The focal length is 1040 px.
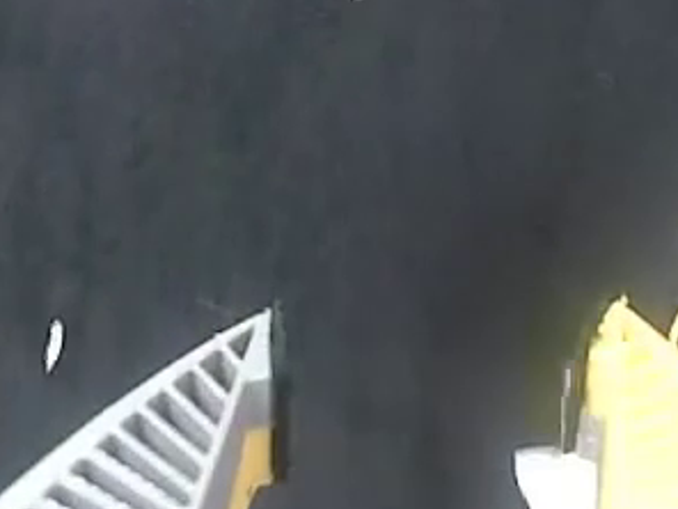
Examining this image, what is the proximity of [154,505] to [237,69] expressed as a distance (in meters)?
0.081

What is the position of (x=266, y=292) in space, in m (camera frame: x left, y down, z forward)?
(0.011, 0.006, 0.162)

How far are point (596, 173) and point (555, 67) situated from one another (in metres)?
0.017

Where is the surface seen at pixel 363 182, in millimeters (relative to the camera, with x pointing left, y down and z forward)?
(-4, -11, 158)

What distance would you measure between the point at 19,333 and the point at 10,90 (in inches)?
1.53

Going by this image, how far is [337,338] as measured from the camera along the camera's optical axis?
6.27 inches

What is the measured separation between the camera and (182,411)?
0.361ft

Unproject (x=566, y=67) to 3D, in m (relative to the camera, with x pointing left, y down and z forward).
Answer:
(-0.034, -0.028, 0.151)

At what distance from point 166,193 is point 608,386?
79mm

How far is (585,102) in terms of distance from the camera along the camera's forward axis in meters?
0.151

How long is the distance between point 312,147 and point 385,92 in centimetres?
1.4

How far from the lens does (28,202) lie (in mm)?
169

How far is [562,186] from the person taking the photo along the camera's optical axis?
0.152m

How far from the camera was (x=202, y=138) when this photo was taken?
0.535ft

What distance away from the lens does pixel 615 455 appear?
0.339ft

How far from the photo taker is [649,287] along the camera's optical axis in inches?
5.95

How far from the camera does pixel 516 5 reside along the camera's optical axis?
151 mm
